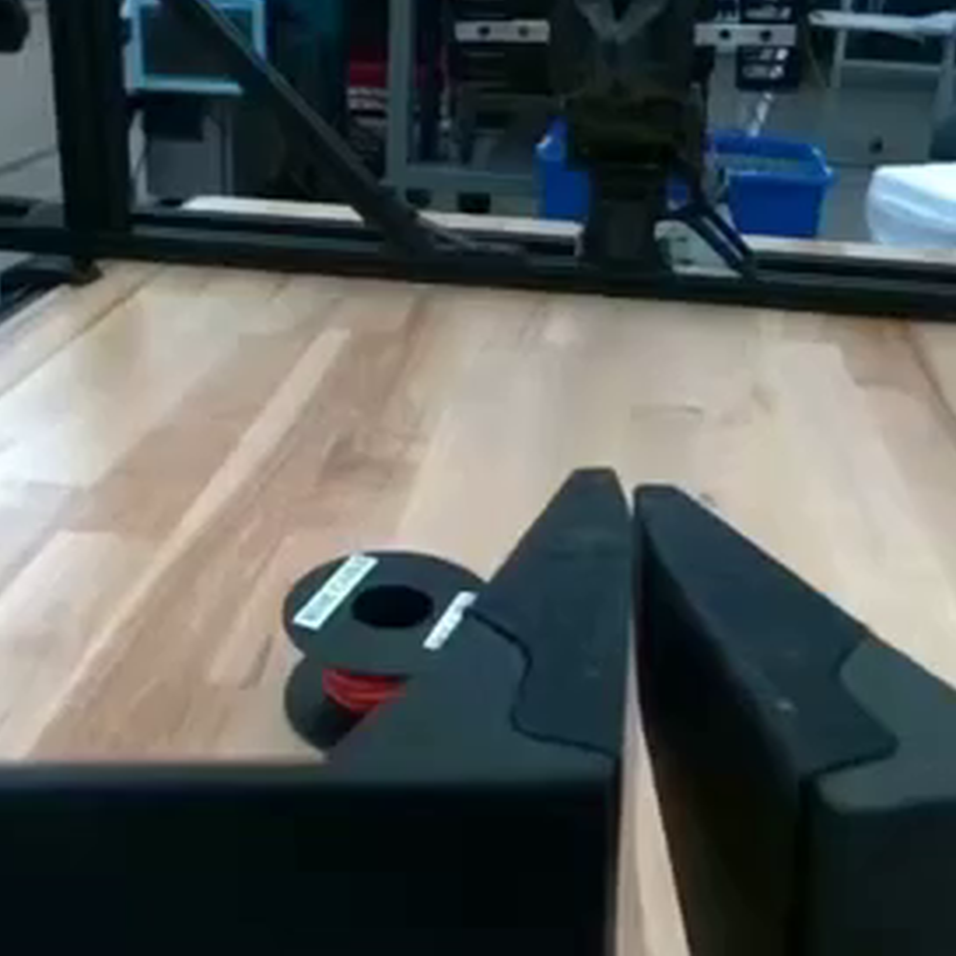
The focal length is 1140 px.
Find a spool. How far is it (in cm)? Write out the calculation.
Location: (372, 607)
Opposite edges: (284, 705), (425, 554)
Size in the image = √((425 - 284)² + (705 - 554)²) = 207 px
True size ≈ 6.5 cm
Distance from the camera = focal length × true size / size in the image = 1140 × 6.5 / 207 = 35.8 cm
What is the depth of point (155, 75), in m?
2.529
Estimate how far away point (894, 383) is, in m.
0.633
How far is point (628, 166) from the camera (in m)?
0.734
